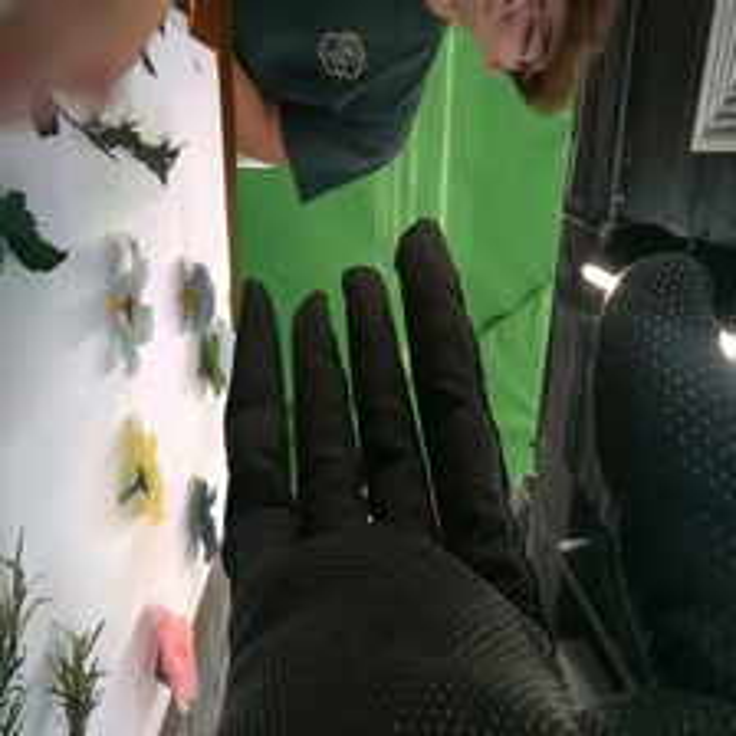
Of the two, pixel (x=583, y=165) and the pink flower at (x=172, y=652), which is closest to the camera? The pink flower at (x=172, y=652)
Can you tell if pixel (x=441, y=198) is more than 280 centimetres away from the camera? No
